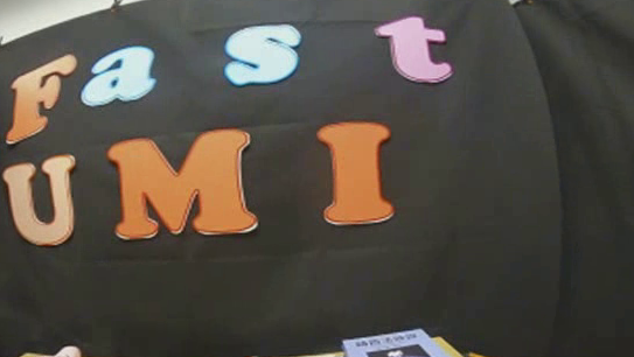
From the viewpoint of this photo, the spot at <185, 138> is 91.7 cm away.
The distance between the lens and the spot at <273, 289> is 87.8 cm.
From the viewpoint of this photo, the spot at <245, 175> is 91.1 cm away.
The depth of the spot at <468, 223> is 92.0 cm.
